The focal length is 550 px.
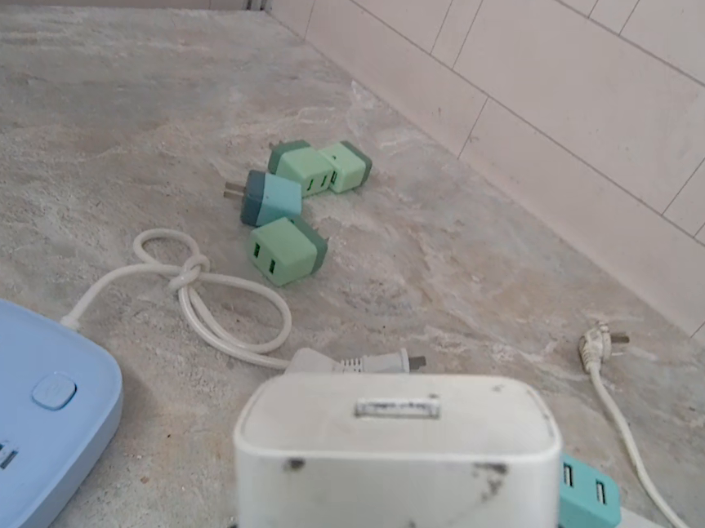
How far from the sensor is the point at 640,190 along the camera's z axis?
0.563 m

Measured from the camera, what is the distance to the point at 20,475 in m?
0.239

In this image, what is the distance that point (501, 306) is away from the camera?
0.488m

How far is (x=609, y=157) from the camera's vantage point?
1.882 ft

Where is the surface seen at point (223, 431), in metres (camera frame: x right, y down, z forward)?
(-0.071, 0.087, 0.319)

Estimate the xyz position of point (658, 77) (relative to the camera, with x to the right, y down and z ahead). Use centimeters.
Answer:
(30.7, -17.4, 52.3)

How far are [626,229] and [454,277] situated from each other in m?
0.229

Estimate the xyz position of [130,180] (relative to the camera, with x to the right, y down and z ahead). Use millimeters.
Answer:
(-176, -63, 449)

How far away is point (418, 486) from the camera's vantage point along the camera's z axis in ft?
0.243

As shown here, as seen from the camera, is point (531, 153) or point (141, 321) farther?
point (531, 153)

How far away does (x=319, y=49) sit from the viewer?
0.800 m

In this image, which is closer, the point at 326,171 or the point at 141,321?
the point at 141,321

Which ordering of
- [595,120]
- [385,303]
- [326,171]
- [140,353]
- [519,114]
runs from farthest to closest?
[519,114], [595,120], [326,171], [385,303], [140,353]

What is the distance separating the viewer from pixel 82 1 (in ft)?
2.271

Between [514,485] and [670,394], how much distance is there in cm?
48.9

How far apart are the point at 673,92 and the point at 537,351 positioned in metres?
0.285

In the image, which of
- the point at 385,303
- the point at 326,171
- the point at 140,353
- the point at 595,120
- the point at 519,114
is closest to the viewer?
the point at 140,353

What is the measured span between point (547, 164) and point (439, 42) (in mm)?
198

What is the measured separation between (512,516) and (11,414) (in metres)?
0.248

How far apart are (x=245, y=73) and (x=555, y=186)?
0.386 m

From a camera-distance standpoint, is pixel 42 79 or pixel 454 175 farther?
pixel 454 175

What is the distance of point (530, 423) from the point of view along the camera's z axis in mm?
78

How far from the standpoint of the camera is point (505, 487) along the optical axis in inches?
2.84
